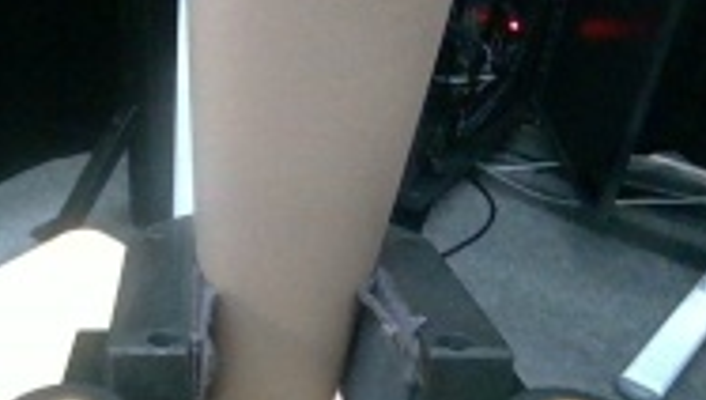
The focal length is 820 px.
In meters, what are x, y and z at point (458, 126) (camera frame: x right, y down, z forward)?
(0.230, -0.165, 1.973)

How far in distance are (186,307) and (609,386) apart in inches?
59.24

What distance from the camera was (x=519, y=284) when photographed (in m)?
1.719

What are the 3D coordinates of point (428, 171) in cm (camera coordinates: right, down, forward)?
(15.9, -6.1, 191.4)

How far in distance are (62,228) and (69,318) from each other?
1.040 m

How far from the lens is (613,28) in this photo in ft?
5.740

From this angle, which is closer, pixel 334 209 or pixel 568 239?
pixel 334 209

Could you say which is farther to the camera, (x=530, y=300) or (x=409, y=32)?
(x=530, y=300)

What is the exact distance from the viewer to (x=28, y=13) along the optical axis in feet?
4.844

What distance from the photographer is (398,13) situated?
0.232ft

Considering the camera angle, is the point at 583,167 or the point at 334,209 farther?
the point at 583,167

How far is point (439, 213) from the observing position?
6.332 ft

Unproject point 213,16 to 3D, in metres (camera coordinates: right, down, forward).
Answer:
(-0.012, -0.016, 0.070)

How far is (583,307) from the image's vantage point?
65.91 inches

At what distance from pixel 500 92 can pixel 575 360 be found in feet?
2.394

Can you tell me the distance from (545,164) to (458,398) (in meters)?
2.129

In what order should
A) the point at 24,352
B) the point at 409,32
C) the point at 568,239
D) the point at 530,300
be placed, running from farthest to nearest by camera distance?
the point at 568,239, the point at 530,300, the point at 24,352, the point at 409,32

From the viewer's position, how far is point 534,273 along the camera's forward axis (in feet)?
5.767

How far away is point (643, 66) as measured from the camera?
1606mm

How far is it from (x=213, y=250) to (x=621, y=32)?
1.731 metres

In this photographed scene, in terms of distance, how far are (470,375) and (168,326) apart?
28 mm

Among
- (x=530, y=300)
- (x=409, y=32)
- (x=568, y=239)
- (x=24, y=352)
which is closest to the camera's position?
(x=409, y=32)

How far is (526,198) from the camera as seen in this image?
2015 mm
